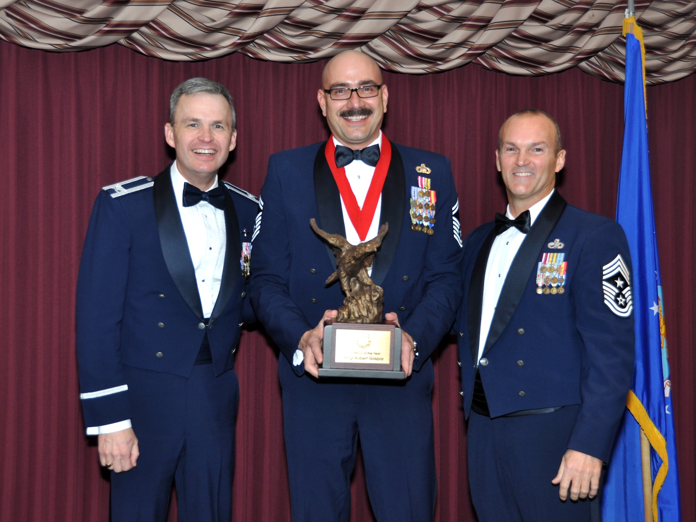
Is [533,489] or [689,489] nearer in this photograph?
[533,489]

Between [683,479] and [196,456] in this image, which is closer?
[196,456]

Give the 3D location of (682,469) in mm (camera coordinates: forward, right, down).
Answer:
(3683, 2011, 1251)

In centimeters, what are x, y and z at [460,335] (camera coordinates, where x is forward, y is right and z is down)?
(251, 46, 31)

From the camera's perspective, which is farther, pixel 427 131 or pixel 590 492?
pixel 427 131

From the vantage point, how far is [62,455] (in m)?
3.15

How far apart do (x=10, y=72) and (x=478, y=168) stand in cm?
250

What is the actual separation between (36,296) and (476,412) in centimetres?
223

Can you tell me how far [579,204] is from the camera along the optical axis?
3.69 metres

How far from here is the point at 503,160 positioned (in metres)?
2.48

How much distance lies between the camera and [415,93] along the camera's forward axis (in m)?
3.53

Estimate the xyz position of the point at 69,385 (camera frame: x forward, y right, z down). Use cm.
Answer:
(316, -141, 63)

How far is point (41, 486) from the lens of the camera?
10.2 ft

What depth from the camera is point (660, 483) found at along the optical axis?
8.76 feet

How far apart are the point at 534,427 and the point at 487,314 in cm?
45

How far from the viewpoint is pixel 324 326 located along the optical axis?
2012mm

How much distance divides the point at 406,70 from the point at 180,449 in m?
2.19

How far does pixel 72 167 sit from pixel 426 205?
188cm

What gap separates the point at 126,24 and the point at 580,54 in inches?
93.1

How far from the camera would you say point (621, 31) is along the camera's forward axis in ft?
11.1

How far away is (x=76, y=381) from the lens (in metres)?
3.17
